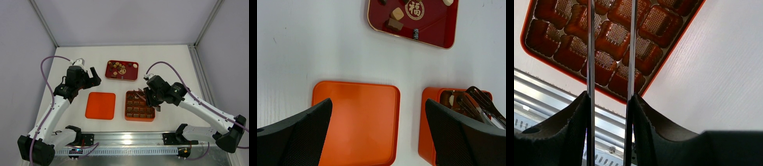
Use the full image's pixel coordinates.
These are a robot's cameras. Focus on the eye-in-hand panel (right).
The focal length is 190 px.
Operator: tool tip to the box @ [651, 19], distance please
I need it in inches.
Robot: About 6.1 inches.
